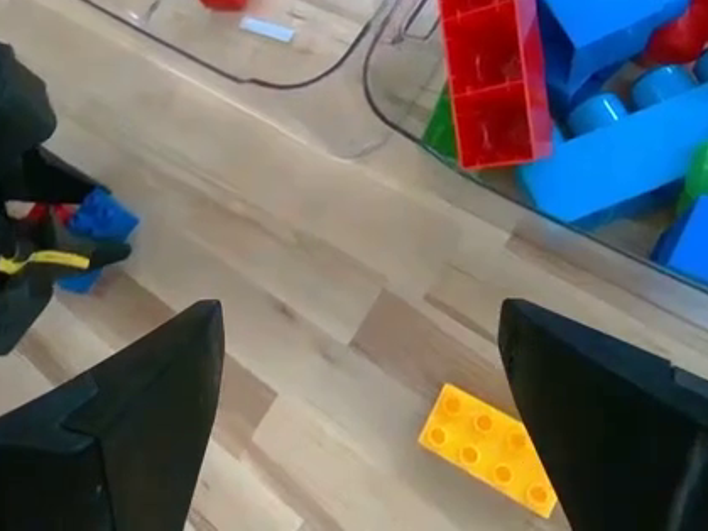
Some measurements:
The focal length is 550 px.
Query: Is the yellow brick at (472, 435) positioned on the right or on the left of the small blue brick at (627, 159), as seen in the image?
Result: left
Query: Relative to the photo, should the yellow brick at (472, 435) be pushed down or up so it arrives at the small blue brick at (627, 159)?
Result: up
